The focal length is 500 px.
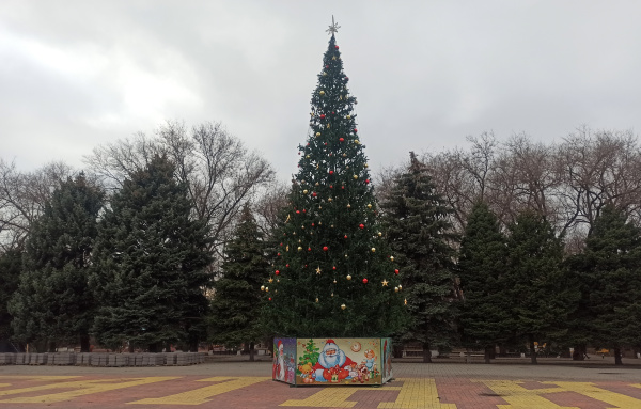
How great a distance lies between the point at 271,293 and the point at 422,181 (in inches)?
594

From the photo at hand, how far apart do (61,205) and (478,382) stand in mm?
25036

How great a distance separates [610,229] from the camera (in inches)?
1025

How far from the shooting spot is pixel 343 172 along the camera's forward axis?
15.2 metres

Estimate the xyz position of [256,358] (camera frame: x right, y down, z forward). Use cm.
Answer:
(-434, 1051, 3400)

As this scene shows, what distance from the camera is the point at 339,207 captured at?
14898mm

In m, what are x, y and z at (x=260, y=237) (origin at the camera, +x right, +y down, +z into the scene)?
(-3.74, 2.05, 30.81)

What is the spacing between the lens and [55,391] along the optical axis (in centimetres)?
1284

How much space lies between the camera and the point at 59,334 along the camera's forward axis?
27.0 m

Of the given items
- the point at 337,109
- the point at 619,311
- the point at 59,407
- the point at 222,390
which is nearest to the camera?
the point at 59,407

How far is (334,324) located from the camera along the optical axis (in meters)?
14.0

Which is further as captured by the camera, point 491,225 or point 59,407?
point 491,225

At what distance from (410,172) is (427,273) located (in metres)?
5.82

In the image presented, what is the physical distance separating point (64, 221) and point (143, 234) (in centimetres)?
555

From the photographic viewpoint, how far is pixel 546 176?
1160 inches

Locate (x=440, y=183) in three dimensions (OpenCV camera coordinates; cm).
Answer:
(781, -139, 3234)

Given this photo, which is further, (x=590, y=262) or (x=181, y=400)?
(x=590, y=262)

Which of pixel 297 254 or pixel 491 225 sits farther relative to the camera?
pixel 491 225

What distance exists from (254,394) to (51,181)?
3028 centimetres

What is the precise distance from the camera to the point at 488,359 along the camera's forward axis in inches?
1088

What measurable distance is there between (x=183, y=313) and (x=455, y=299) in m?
16.1

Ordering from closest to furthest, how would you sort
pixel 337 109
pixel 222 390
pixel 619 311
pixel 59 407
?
pixel 59 407, pixel 222 390, pixel 337 109, pixel 619 311

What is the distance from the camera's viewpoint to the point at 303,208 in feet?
49.7
